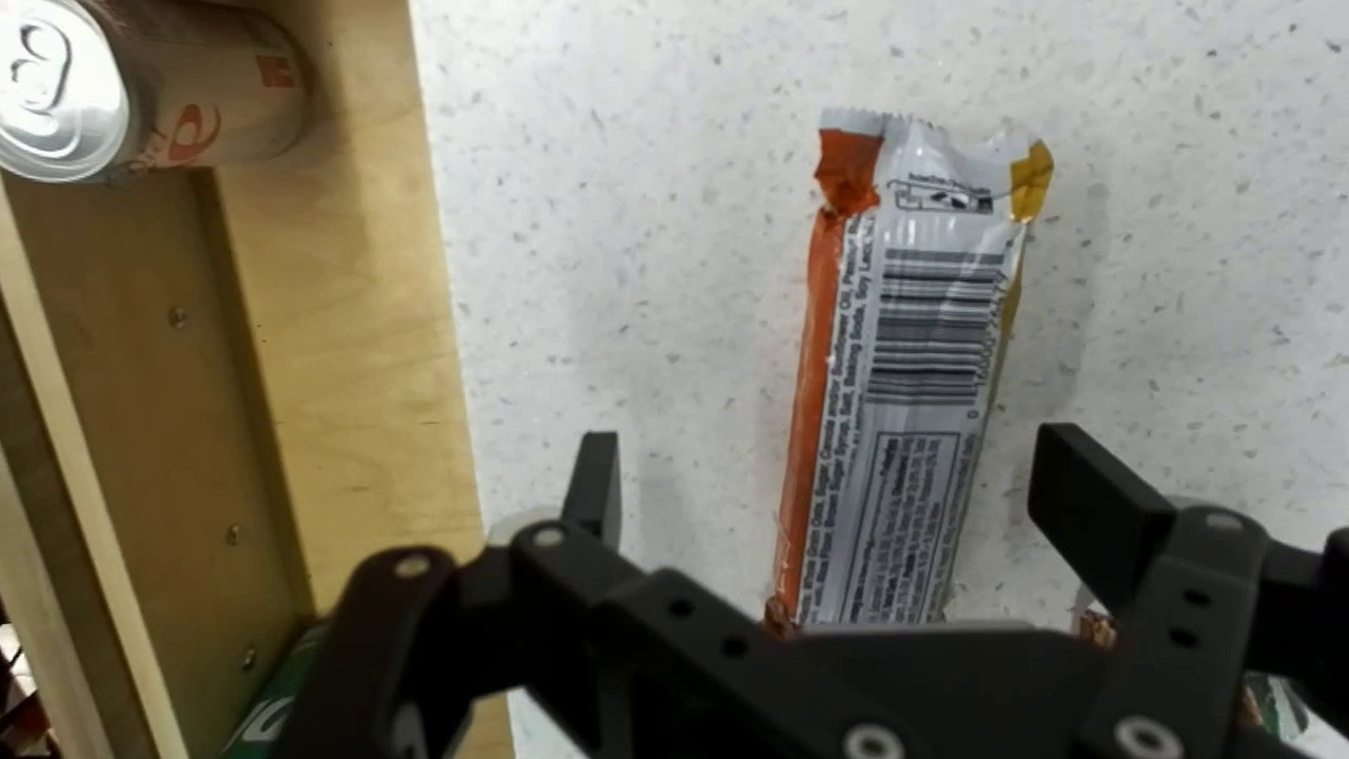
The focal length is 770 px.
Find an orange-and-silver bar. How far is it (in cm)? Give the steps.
Position in the image: (896, 423)
Edge pixels: (798, 368), (994, 390)
Apparent size = sqrt((994 - 798)**2 + (390 - 368)**2) = 197 px
Actual size ~ 4.0 cm
Depth = focal length * actual size / apparent size = 770 * 4.0 / 197 = 15.6 cm
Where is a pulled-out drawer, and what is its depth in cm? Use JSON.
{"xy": [347, 348], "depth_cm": 34.7}
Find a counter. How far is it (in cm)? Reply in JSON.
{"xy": [610, 233], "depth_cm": 17.3}
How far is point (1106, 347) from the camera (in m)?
0.179
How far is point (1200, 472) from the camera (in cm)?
18.9
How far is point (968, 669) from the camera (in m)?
0.087
